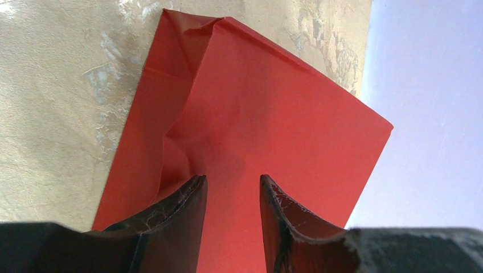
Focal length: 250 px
1. Camera distance of the creased red paper at (240, 116)?
6 in.
